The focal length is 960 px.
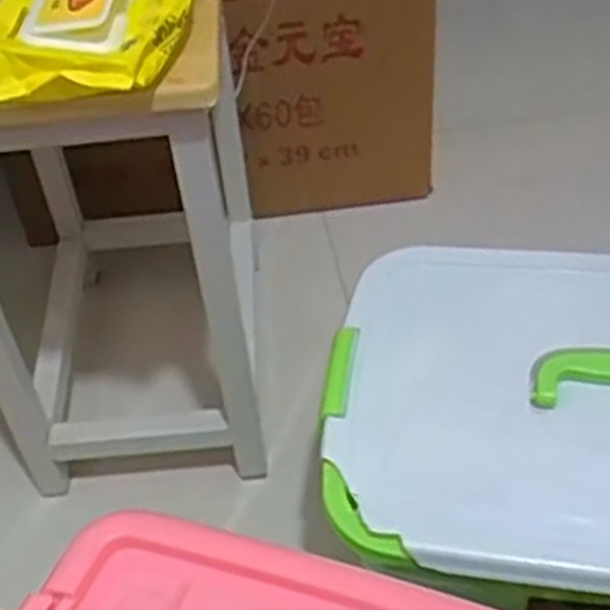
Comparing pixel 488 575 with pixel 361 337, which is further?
pixel 361 337

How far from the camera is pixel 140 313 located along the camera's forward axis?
1173 millimetres

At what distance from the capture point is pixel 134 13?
2.113 feet

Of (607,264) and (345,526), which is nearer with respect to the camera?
(345,526)

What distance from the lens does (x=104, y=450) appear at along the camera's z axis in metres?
0.895

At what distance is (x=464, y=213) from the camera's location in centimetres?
129.2

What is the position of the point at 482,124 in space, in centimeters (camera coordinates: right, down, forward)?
(24.0, -24.4, 130.2)

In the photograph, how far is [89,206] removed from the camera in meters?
1.099

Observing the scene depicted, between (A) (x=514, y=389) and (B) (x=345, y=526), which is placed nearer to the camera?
(B) (x=345, y=526)

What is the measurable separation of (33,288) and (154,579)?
1001 millimetres

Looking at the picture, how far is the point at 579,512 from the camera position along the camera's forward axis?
62.8cm

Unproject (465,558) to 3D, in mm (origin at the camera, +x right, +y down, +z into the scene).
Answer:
(100, 158, 596)

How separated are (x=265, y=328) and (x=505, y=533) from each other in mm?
519

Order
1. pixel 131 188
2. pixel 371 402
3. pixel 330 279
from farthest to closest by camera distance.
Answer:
pixel 330 279 → pixel 131 188 → pixel 371 402

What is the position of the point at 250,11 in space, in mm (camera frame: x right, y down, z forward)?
(-58, -309, 1013)

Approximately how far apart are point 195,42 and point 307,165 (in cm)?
53.5

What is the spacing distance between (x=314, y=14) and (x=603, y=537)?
65.3cm

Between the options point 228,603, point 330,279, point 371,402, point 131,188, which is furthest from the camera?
point 330,279

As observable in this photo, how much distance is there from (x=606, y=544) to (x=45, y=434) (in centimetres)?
50.5

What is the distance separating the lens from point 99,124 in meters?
0.626

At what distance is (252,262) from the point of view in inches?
43.58

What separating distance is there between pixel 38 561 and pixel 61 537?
30mm

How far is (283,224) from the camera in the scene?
118.2 centimetres
